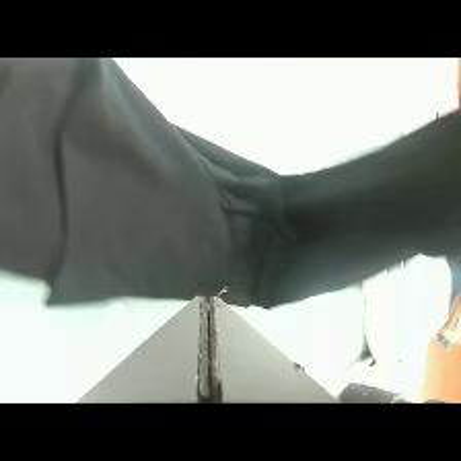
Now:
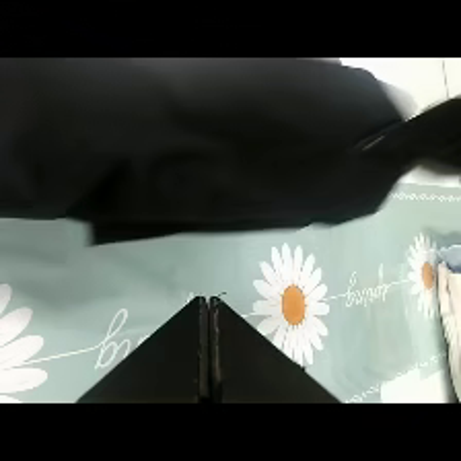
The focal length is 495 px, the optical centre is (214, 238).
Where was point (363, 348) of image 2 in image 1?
[288, 322]
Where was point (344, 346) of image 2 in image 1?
[270, 324]
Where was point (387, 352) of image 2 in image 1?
[311, 321]
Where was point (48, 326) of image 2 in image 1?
out of view
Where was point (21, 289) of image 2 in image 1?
out of view
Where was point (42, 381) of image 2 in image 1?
out of view
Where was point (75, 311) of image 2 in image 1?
out of view
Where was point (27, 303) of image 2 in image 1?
out of view
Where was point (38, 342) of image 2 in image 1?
out of view
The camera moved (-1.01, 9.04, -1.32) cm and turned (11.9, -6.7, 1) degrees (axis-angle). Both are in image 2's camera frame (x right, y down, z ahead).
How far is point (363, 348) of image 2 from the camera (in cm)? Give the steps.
In image 1: (288, 322)
Lens distortion: small
Without the rotation = (288, 322) rotated by (-11.9, 6.7, -1) degrees = (358, 435)
Disparity in y = 435 − 348 = 87 px
Pixels from centre = 435 − 238 = 197 px
Depth = (focal length × move down − pixels from centre × move ahead) ÷ disparity = (495 × 9.04 − 197 × (-1.32)) ÷ 87 = (4474.8 − (-260.04)) ÷ 87 = 4734.84 ÷ 87 = 54.4 cm
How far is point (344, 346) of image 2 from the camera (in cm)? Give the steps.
In image 1: (270, 324)
Lens distortion: small
Without the rotation = (270, 324) rotated by (-11.9, 6.7, -1) degrees = (338, 437)
Disparity in y = 437 − 346 = 91 px
Pixels from centre = 437 − 238 = 199 px
Depth = (focal length × move down − pixels from centre × move ahead) ÷ disparity = (495 × 9.04 − 199 × (-1.32)) ÷ 91 = (4474.8 − (-262.68)) ÷ 91 = 4737.48 ÷ 91 = 52.1 cm
